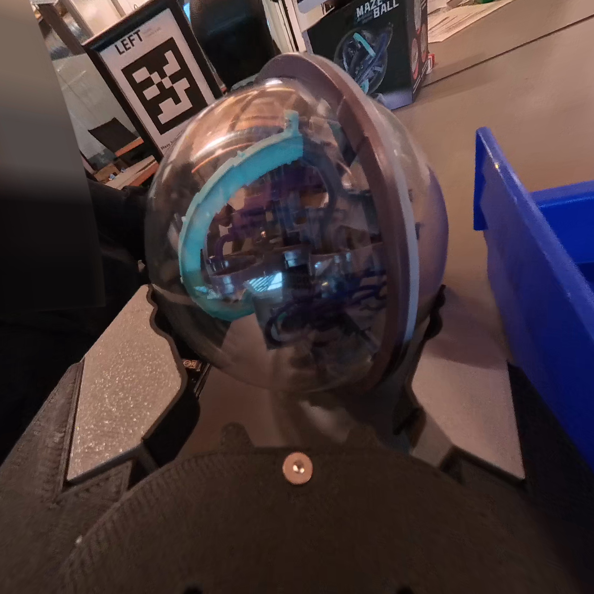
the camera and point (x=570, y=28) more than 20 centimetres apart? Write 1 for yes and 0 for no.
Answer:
1
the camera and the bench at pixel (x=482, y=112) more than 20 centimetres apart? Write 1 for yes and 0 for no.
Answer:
1
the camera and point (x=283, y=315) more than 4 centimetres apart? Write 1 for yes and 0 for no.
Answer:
1
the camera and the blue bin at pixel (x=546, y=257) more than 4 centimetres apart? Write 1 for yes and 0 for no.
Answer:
1
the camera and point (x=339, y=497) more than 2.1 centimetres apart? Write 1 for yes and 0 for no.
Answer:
1
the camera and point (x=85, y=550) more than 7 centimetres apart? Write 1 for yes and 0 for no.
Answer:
0
